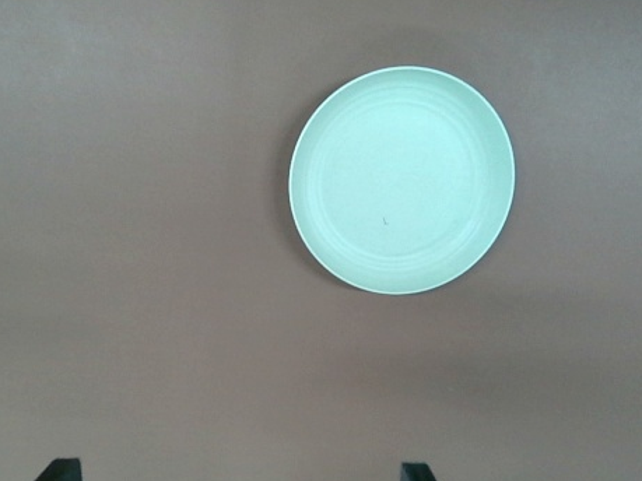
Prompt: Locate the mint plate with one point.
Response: (402, 179)

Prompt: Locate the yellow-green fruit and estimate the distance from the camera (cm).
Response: I don't see any yellow-green fruit in this image.

